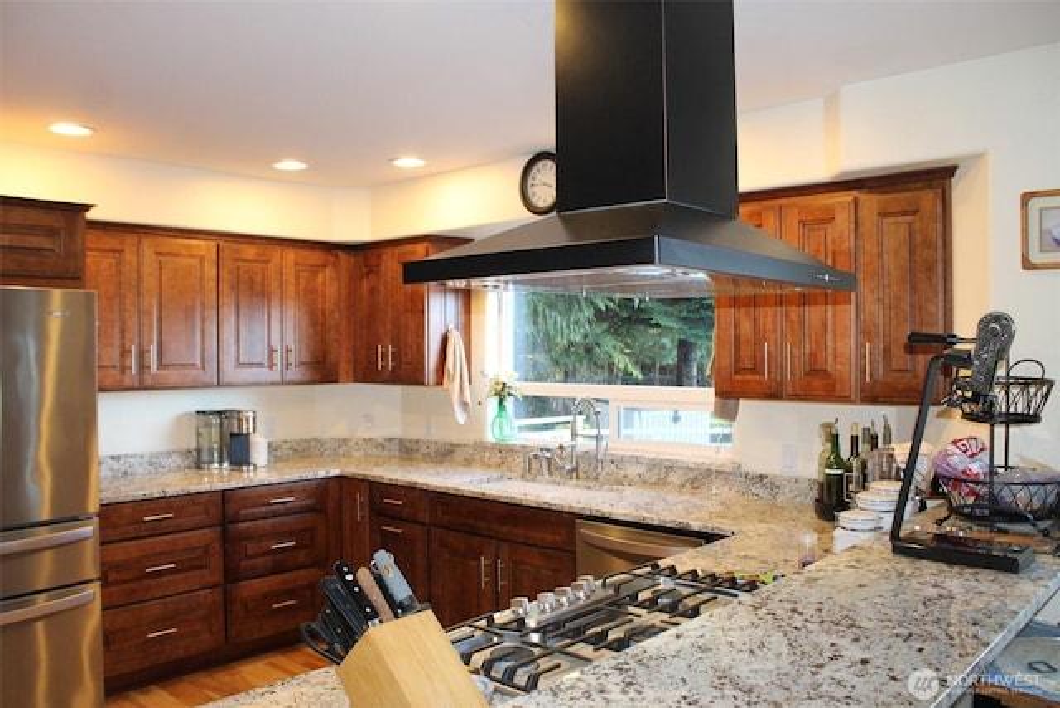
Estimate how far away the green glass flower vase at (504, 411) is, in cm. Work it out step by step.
Opposite edges: (501, 373), (505, 443)
Real span ≈ 39.4 cm
Span in pixels = √((505 - 501)² + (443 - 373)²) = 70 px
Focal length ≈ 850 px
Depth = focal length · real span / span in pixels = 850 · 39.4 / 70 = 478.4 cm
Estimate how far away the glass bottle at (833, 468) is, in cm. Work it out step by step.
Opposite edges: (835, 428), (833, 518)
Real span ≈ 34.0 cm
Span in pixels = √((835 - 833)² + (518 - 428)²) = 90 px
Depth = focal length · real span / span in pixels = 850 · 34.0 / 90 = 321.1 cm
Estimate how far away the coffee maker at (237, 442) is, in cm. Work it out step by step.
Opposite edges: (239, 409), (238, 468)
Real span ≈ 33.0 cm
Span in pixels = √((239 - 238)² + (468 - 409)²) = 59 px
Depth = focal length · real span / span in pixels = 850 · 33.0 / 59 = 475.4 cm
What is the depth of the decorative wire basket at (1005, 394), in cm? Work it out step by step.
Opposite edges: (949, 394), (1053, 390)
Real span ≈ 25.9 cm
Span in pixels = √((1053 - 949)² + (394 - 390)²) = 104 px
Depth = focal length · real span / span in pixels = 850 · 25.9 / 104 = 211.7 cm
